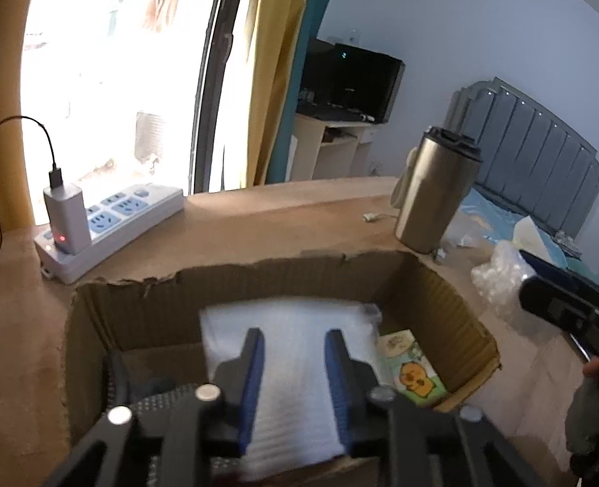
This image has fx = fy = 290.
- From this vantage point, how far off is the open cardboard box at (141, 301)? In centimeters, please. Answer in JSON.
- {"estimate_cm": 16}
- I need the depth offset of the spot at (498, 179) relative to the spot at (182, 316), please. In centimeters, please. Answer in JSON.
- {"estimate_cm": 162}
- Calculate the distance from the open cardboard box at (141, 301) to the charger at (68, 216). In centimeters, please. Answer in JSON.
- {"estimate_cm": 12}
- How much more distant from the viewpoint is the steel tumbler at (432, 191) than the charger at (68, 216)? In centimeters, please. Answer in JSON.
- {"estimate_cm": 15}
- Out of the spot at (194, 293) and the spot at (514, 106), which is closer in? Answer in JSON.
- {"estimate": "spot at (194, 293)"}
